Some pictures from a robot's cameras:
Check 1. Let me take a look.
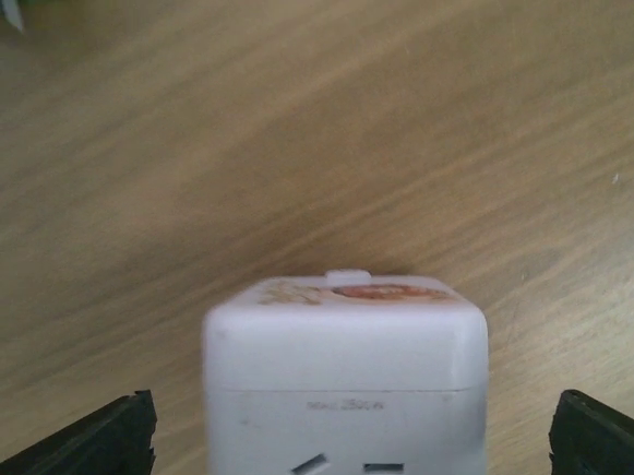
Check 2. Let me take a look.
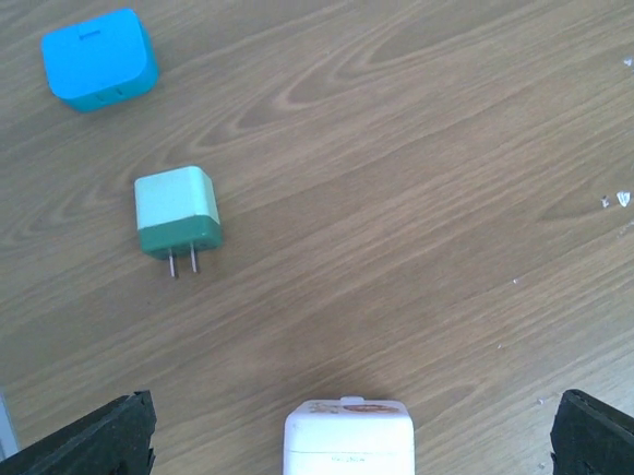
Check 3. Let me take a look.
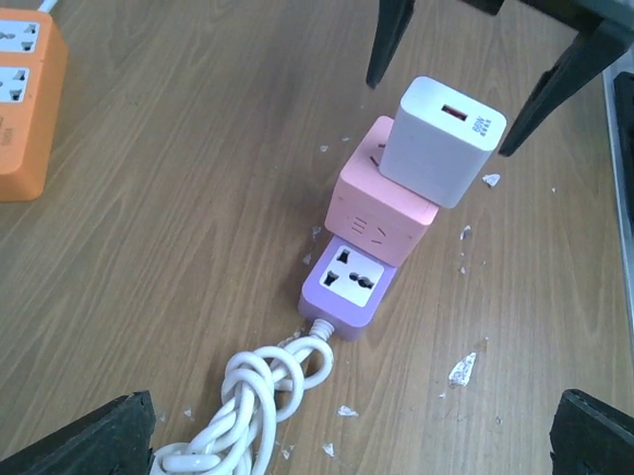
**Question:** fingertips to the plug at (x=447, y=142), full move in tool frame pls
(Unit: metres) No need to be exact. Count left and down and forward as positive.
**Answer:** (-0.05, -0.04, 0.14)

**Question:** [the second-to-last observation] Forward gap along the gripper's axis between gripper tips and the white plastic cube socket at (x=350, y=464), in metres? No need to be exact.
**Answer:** 0.05

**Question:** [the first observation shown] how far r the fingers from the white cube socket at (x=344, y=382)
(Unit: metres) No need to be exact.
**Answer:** 0.02

